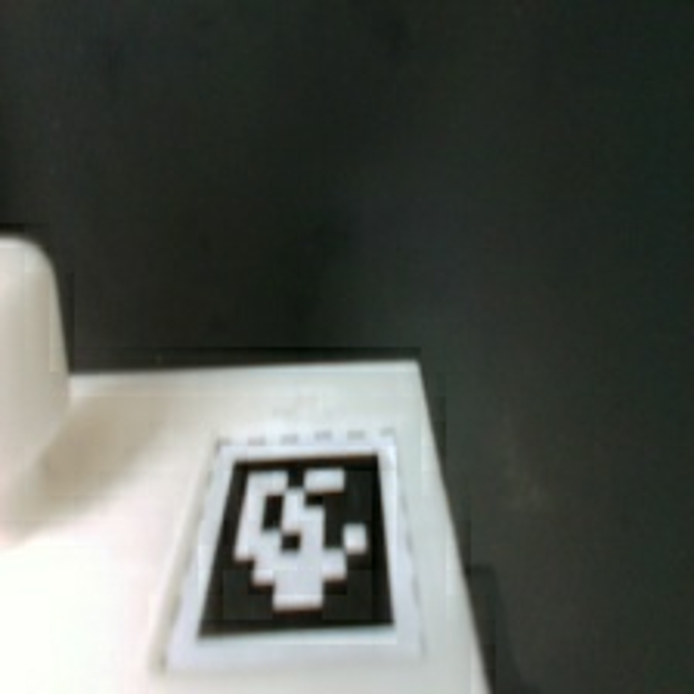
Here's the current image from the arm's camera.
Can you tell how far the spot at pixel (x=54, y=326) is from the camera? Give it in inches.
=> 3.4 in
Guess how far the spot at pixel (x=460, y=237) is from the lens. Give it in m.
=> 0.128 m
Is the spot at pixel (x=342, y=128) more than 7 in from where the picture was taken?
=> no
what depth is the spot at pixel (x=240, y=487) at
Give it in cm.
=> 8.7 cm
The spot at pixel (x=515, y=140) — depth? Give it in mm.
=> 123 mm
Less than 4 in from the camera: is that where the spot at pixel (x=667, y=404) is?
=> no
